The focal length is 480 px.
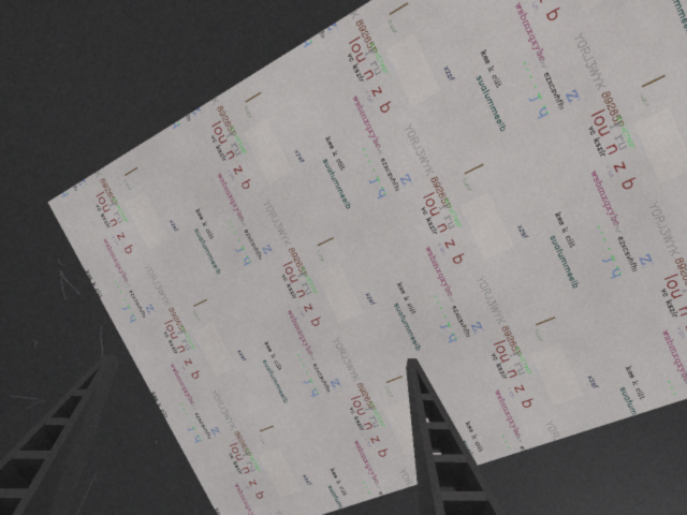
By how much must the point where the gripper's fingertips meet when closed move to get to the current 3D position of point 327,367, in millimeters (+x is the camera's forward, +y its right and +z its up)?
(93, 16, -23)

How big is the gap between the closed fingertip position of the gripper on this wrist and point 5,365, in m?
0.219

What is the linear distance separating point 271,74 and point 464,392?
17.0cm

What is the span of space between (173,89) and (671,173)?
0.716 ft

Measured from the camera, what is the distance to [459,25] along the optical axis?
196mm

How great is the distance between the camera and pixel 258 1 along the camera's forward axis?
21.1cm

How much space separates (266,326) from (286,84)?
0.115 meters

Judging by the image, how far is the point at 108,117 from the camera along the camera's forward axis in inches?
9.25

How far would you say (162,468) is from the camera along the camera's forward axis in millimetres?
267

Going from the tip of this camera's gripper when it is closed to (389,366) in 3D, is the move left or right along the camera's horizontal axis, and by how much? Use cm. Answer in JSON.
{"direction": "right", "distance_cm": 4.6}

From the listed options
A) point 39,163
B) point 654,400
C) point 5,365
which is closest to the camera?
point 654,400

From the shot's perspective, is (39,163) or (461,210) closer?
(461,210)

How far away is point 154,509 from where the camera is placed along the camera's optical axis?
27.3cm

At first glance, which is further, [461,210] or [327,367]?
[327,367]

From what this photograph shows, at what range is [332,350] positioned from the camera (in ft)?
0.764

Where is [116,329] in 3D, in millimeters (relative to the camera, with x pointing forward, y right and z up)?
(256, -122, -39)

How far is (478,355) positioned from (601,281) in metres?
0.061

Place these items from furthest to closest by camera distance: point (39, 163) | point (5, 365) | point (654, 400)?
point (5, 365) > point (39, 163) > point (654, 400)

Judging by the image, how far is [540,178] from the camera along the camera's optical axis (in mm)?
200

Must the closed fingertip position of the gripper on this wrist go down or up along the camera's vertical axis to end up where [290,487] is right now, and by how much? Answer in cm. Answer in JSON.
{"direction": "down", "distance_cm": 9.0}

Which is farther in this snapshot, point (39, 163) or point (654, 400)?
point (39, 163)

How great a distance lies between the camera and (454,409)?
0.225 m

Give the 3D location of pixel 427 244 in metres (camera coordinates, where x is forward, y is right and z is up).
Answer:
(0.214, 0.038, 0.006)

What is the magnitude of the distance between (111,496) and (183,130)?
0.700ft

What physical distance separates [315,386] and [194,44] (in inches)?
6.78

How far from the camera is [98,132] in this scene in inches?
9.36

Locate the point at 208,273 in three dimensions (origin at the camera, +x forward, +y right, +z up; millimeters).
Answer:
(239, -67, -8)
